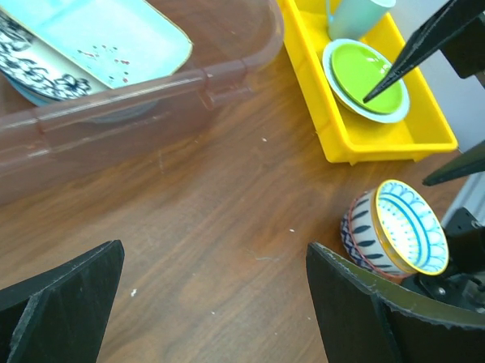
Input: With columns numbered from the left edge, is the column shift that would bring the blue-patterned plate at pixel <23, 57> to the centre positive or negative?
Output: positive
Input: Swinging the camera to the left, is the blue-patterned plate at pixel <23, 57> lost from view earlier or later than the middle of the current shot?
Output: later
